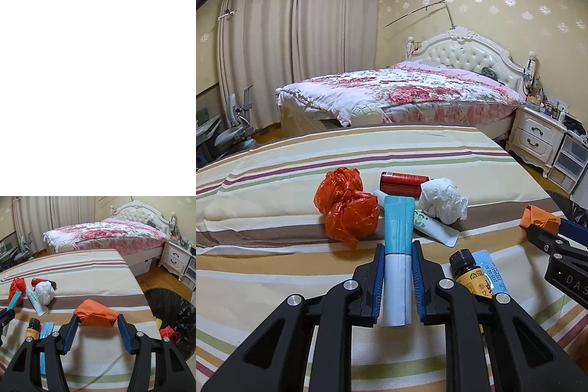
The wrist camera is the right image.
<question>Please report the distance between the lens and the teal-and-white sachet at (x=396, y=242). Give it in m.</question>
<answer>0.114 m</answer>
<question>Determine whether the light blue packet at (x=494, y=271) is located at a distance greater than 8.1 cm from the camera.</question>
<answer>yes</answer>
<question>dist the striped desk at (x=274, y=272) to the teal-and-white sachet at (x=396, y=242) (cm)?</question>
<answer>12.1 cm</answer>
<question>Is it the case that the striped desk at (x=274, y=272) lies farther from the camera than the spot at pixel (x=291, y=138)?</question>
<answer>no</answer>
